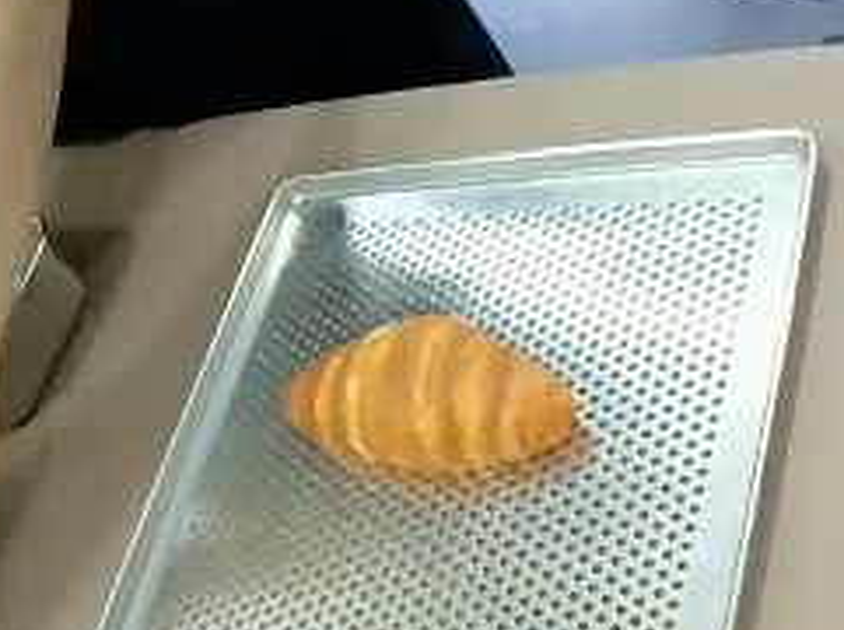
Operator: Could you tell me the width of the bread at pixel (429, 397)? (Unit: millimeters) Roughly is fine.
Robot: 72 mm
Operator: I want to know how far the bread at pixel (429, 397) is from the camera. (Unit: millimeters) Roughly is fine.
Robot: 529 mm
